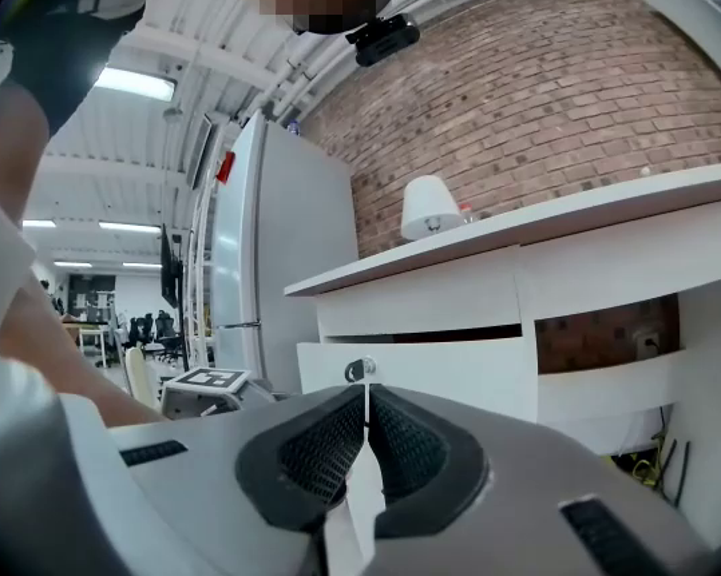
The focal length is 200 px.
Need depth of the spot at pixel column 369, row 119 from the camera. 0.994 m.
Which one is deeper in the image, the spot at pixel column 518, row 349 or the tall fridge located at column 272, row 266? the tall fridge located at column 272, row 266
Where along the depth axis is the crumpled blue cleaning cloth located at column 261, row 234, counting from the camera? I'd need a view that shows the crumpled blue cleaning cloth, and this one doesn't.
dist the spot at pixel column 230, row 190 to the spot at pixel column 487, row 277? Estimated: 0.875 m.
